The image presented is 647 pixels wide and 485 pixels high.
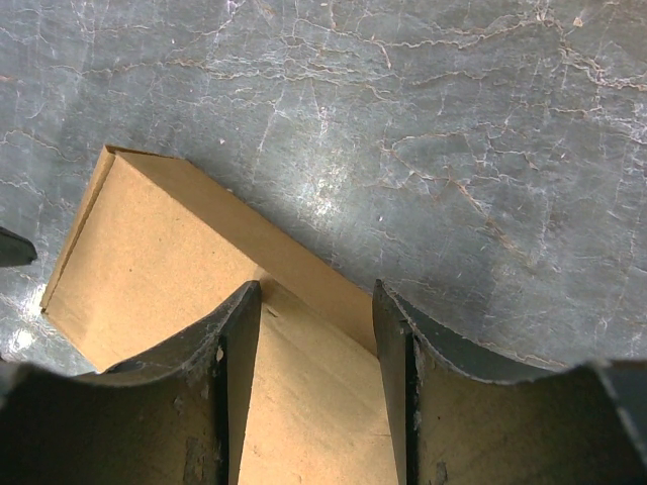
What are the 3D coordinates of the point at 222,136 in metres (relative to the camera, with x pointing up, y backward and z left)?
(0.056, -0.209, 0.052)

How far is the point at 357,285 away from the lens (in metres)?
0.192

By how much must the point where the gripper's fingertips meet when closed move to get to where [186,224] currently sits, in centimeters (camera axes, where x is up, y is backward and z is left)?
(2.6, -1.0, 5.2)

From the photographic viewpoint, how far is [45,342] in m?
0.268

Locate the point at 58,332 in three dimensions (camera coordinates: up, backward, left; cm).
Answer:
(-6.0, -26.3, 17.7)

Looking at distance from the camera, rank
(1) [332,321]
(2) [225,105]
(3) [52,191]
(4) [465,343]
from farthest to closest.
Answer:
(3) [52,191] → (2) [225,105] → (1) [332,321] → (4) [465,343]

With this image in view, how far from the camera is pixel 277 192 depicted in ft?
0.660

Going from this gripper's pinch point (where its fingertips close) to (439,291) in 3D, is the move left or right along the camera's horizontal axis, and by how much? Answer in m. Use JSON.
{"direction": "right", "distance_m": 0.056}

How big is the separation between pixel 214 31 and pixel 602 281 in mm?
216

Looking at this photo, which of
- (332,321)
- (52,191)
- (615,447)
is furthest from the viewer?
(52,191)

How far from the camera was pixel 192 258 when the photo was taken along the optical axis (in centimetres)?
16.0

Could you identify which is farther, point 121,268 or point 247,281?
point 121,268

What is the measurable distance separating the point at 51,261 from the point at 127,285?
0.421 ft

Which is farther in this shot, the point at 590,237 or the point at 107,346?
the point at 107,346

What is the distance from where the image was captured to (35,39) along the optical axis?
0.246 meters

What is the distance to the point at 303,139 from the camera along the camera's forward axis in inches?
7.65

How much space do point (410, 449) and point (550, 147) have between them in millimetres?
133

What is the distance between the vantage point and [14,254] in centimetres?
20.3

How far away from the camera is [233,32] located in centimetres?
20.2

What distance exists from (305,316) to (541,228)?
105mm

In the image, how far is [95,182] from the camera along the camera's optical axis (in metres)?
0.172

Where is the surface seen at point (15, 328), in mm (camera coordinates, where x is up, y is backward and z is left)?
(-61, -277, 217)

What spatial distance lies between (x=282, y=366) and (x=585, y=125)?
15.2 cm

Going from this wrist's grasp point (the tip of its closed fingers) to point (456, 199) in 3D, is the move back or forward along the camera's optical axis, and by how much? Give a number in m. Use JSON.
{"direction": "forward", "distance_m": 0.024}

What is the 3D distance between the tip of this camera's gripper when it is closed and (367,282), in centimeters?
4.7

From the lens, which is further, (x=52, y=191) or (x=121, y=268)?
(x=52, y=191)

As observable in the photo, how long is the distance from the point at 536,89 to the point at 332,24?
0.095 meters
